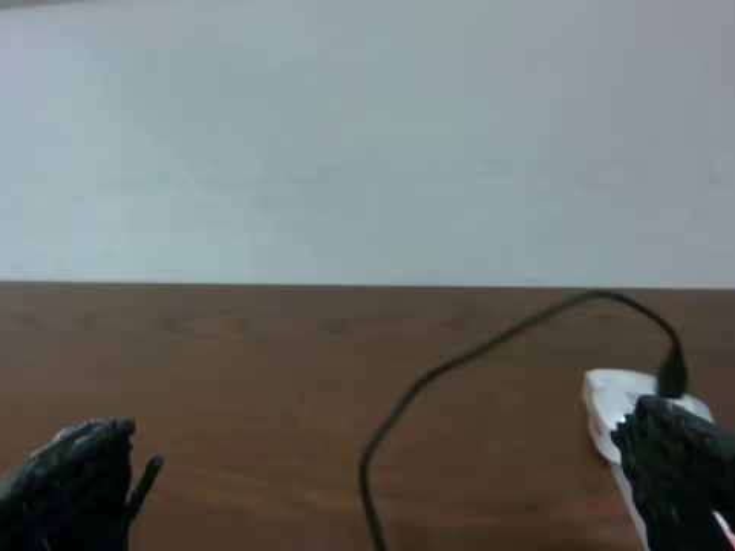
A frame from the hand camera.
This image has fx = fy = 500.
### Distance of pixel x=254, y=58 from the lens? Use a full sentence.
Relative to the camera, pixel x=254, y=58 sits at a depth of 0.553 m.

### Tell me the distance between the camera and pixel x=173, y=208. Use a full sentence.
The distance from the camera to pixel x=173, y=208 comes out to 0.643 m.

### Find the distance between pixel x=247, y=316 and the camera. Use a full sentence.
The depth of pixel x=247, y=316 is 0.588 m.

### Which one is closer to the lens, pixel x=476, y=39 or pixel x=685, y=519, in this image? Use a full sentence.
Out of pixel x=476, y=39 and pixel x=685, y=519, closest to the camera is pixel x=685, y=519.

